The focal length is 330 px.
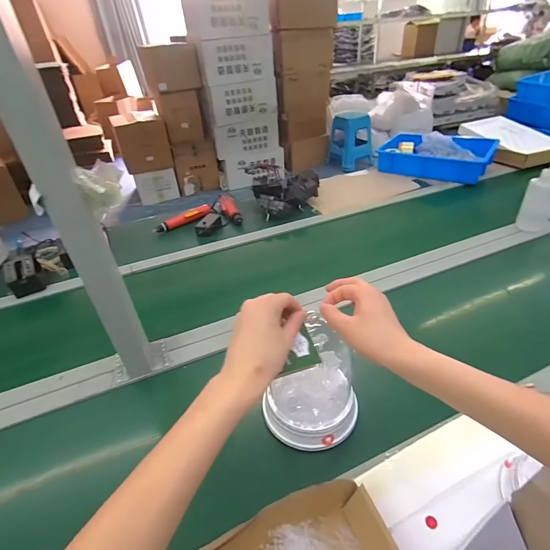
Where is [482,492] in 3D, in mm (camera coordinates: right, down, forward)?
(269, 283, 431)

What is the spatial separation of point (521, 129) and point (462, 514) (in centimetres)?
173.0

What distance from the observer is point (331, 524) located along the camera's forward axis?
16.09 inches

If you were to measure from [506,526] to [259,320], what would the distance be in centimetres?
32.7

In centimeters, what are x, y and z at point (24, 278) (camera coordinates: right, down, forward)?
(-64.7, 1.0, 85.7)

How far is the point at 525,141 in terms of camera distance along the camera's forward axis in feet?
4.966

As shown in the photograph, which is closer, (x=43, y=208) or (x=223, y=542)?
(x=223, y=542)

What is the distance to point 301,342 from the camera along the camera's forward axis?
0.417 meters

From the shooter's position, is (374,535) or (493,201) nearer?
(374,535)

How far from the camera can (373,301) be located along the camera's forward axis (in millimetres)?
392

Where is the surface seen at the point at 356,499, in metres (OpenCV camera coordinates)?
(0.097, 0.266, 0.393)

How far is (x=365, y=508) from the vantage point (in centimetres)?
38.1

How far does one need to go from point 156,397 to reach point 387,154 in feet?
4.190

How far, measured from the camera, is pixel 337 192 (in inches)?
49.85

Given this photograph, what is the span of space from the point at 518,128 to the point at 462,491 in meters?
1.702

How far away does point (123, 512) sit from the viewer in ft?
0.782

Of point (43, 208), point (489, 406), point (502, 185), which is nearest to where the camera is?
point (489, 406)

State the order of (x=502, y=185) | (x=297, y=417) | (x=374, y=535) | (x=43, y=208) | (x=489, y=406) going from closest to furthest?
(x=489, y=406)
(x=374, y=535)
(x=43, y=208)
(x=297, y=417)
(x=502, y=185)

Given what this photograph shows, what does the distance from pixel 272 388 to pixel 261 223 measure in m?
0.706

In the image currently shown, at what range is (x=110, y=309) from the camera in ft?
1.758

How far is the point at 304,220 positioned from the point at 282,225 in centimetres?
8.3

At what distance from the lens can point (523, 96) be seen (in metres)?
1.562
